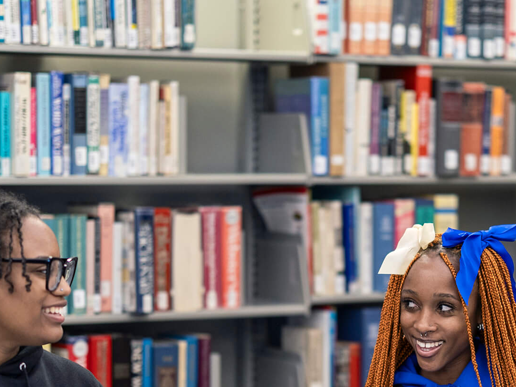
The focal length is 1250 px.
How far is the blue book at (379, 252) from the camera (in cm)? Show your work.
Endpoints: (386, 201), (369, 290)
Real size ≈ 28.6 cm
Size in pixels = √((386 − 369)² + (290 − 201)²) = 91 px
Depth = focal length × real size / size in pixels = 1250 × 28.6 / 91 = 392.9 cm
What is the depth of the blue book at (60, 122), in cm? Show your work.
Endpoints: (57, 71), (60, 175)
Real size ≈ 28.9 cm
Size in pixels = √((60 − 57)² + (175 − 71)²) = 104 px
Depth = focal length × real size / size in pixels = 1250 × 28.9 / 104 = 347.4 cm
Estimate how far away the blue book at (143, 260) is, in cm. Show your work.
Endpoints: (143, 206), (143, 313)
Real size ≈ 31.0 cm
Size in pixels = 313 − 206 = 107 px
Depth = focal length × real size / size in pixels = 1250 × 31.0 / 107 = 362.1 cm
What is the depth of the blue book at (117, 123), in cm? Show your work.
Endpoints: (118, 82), (117, 176)
Real size ≈ 26.5 cm
Size in pixels = √((118 − 117)² + (176 − 82)²) = 94 px
Depth = focal length × real size / size in pixels = 1250 × 26.5 / 94 = 352.4 cm
